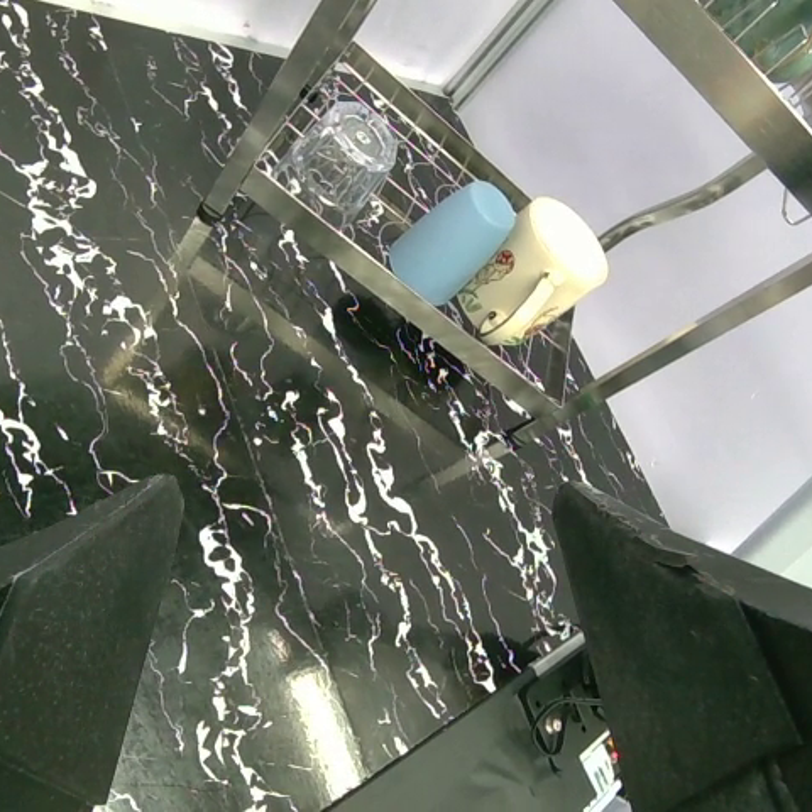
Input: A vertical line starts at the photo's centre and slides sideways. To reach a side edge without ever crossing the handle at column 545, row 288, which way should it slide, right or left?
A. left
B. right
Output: A
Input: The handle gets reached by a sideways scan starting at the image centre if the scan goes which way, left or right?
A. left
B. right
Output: B
